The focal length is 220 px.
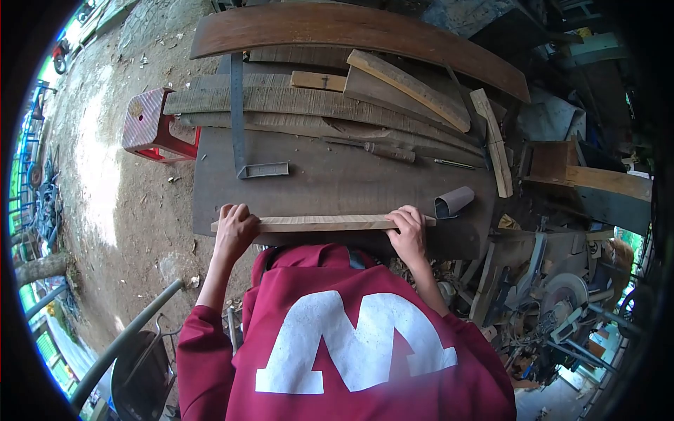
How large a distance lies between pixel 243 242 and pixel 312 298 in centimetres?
20.9

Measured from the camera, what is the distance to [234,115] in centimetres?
38.4

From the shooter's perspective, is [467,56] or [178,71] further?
[178,71]

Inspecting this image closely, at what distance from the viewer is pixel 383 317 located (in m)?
0.211

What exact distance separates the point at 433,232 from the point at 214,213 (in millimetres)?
559

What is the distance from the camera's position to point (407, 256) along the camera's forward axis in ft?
1.296

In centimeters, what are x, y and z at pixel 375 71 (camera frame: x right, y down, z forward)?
(7.2, -27.7, 35.8)

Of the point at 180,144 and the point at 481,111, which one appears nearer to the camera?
the point at 481,111

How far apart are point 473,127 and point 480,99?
0.098 metres

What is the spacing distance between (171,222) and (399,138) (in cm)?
146.2

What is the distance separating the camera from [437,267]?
4.748 ft

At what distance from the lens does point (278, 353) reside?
156 mm

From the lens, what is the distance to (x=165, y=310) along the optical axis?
1175 mm

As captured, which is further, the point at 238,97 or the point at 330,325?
the point at 238,97

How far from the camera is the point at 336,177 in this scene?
1.557ft

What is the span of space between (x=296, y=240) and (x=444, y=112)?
1.397ft

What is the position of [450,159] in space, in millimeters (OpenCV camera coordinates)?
(287, -133, 493)

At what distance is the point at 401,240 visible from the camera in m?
0.401

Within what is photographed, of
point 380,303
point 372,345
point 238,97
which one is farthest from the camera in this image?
point 238,97

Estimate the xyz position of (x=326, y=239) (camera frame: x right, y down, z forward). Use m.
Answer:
(-0.031, 0.065, 0.500)

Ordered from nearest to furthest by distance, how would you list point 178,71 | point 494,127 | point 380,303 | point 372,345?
point 372,345 → point 380,303 → point 494,127 → point 178,71

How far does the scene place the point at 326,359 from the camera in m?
0.164

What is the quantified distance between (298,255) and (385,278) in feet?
0.553
